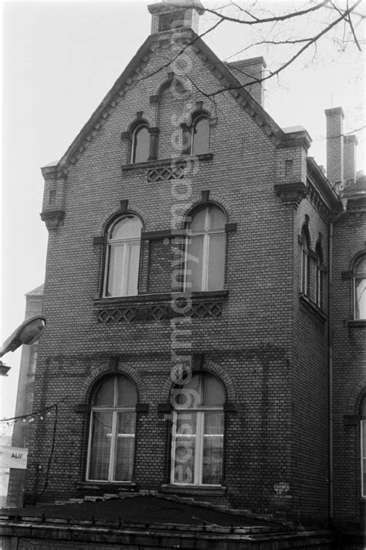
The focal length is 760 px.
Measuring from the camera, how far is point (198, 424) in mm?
16500

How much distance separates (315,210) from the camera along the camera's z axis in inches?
741

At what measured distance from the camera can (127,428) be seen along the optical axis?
17.1 metres

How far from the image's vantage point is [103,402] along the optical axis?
1758 centimetres

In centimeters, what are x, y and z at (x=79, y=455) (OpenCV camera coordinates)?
(-235, 407, 1720)

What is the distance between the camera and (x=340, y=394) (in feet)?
61.2

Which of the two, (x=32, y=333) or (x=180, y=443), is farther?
(x=180, y=443)

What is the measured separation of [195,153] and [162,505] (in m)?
8.23

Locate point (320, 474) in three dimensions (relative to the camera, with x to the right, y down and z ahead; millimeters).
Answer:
(3123, 4539, 17328)

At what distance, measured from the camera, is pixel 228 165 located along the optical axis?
17.7m

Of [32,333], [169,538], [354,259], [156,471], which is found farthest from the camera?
[354,259]

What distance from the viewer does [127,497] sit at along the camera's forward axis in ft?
53.2

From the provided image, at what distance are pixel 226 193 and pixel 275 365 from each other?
165 inches

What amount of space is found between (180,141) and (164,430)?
6878 millimetres

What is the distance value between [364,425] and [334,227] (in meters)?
5.23

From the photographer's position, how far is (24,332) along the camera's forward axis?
7094 millimetres

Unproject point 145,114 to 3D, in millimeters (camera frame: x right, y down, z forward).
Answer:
(-936, -4015, 19016)

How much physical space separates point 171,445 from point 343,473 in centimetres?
443

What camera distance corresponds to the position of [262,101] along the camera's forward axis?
1975 cm

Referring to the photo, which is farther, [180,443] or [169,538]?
[180,443]

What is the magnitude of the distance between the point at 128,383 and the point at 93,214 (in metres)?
4.32

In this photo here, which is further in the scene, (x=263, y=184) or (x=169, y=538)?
(x=263, y=184)

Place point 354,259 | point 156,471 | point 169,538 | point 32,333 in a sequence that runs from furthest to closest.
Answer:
point 354,259 > point 156,471 > point 169,538 > point 32,333
